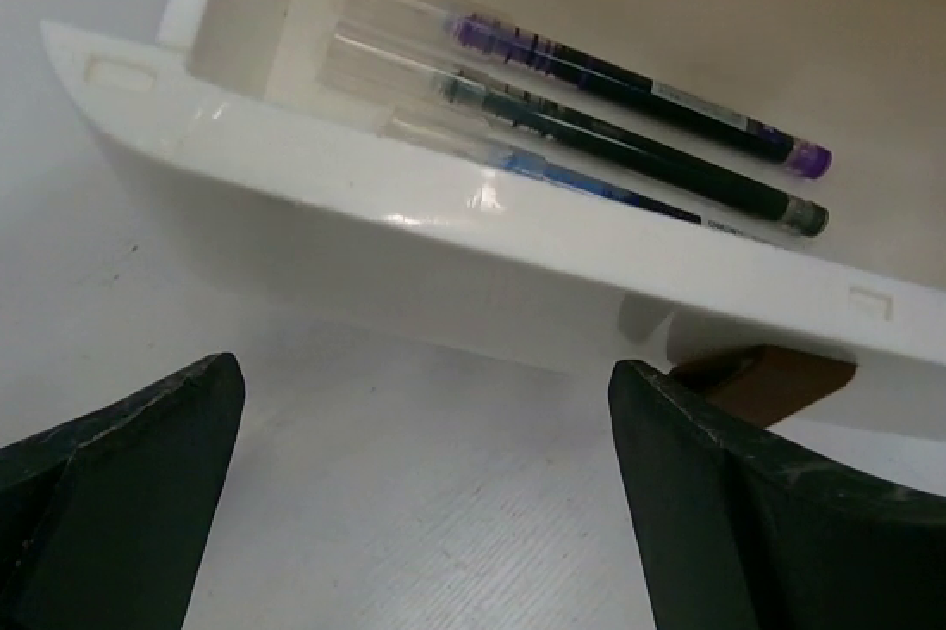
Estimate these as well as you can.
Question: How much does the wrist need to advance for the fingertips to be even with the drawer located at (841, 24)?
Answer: 11.7 centimeters

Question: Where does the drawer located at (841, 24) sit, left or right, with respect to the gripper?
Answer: right

